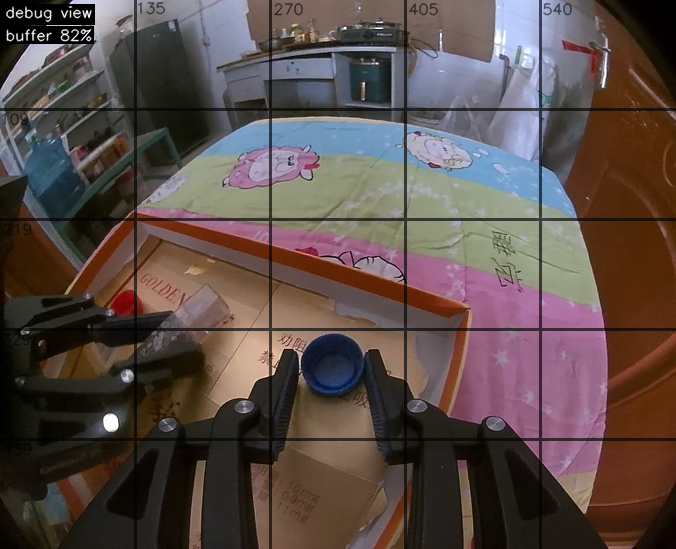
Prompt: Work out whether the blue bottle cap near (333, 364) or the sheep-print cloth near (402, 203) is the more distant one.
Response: sheep-print cloth

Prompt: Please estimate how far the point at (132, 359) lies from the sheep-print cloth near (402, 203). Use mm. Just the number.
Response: 220

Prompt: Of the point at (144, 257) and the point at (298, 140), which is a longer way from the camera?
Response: point at (298, 140)

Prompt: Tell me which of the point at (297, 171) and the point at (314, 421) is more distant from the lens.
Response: point at (297, 171)

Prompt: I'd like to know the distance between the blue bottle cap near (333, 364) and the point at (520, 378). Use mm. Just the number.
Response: 111

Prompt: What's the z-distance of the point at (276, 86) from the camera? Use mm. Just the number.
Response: 1311

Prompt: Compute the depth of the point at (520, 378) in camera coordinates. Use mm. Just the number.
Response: 117

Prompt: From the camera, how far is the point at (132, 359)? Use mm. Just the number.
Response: 96

